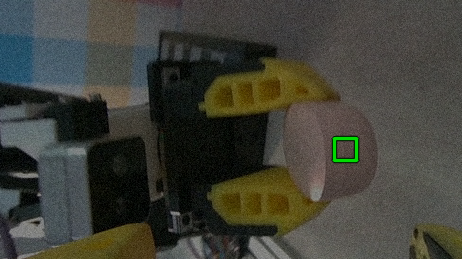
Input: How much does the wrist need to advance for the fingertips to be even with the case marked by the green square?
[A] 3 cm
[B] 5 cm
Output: [B]
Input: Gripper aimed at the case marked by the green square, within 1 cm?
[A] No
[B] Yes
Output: [A]
